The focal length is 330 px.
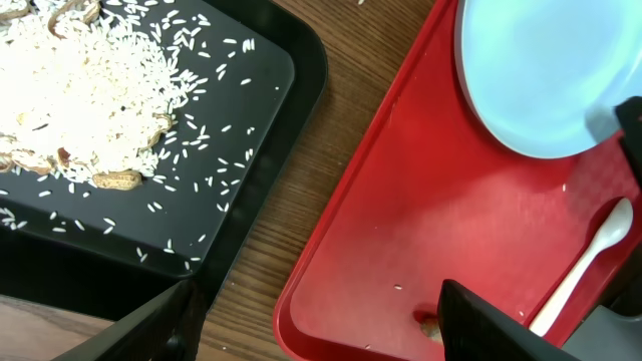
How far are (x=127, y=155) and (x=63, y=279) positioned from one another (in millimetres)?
77

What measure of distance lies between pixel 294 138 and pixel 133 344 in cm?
13.1

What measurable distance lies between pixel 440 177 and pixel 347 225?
80 mm

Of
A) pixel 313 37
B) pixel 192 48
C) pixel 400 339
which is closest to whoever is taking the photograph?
pixel 313 37

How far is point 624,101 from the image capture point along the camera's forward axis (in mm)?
225

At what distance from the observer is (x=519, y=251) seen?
29.0cm

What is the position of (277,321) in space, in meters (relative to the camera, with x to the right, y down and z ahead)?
(-0.032, 0.101, 0.234)

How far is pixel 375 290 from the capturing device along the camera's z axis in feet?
0.863

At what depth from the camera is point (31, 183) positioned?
0.181m

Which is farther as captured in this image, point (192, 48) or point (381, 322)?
point (381, 322)

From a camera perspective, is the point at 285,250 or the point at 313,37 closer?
the point at 313,37

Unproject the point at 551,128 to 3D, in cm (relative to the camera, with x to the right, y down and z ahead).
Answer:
(17.9, -4.1, 25.1)

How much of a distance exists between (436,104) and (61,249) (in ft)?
0.845

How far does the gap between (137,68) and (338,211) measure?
15.1 cm

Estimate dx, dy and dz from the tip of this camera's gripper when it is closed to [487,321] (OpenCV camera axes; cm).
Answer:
(3.6, -0.4, -2.6)

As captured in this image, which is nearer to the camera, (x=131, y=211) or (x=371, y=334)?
(x=131, y=211)

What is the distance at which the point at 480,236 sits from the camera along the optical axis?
27.4 centimetres

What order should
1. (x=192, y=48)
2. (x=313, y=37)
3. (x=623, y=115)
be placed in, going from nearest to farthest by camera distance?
1. (x=313, y=37)
2. (x=192, y=48)
3. (x=623, y=115)

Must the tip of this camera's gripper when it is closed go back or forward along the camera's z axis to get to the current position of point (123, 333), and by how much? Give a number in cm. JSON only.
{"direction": "back", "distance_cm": 3.3}

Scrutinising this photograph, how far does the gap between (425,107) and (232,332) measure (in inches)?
8.61

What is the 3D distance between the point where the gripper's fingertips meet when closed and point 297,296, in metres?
0.161

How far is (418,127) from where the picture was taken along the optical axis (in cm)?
23.0

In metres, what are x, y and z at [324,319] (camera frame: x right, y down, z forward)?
(0.002, 0.110, 0.259)

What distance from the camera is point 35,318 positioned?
0.207 m

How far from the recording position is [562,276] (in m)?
0.314

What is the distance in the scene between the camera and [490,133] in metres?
0.245

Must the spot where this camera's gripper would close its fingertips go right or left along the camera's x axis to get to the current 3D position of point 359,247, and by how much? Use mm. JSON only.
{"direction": "right", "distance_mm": 30}
